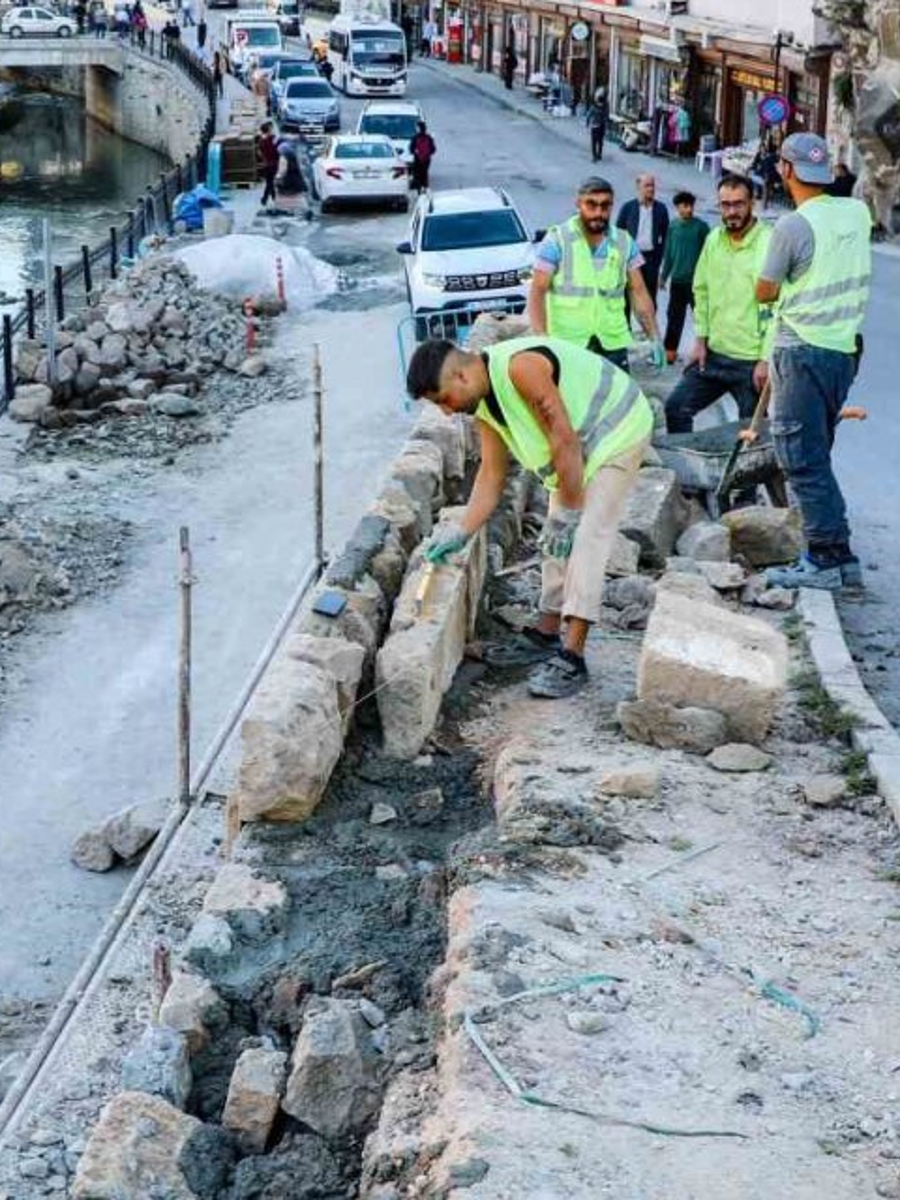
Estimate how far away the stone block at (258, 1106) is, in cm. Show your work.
Endpoints: (268, 1046), (245, 1153)
Physical size: about 33.7 cm
Size in pixels = sqrt((268 - 245)^2 + (1153 - 1046)^2) = 109 px
Focal length: about 2100 px
Distance from the camera = focal length * physical size / size in pixels = 2100 * 33.7 / 109 = 649.3 cm
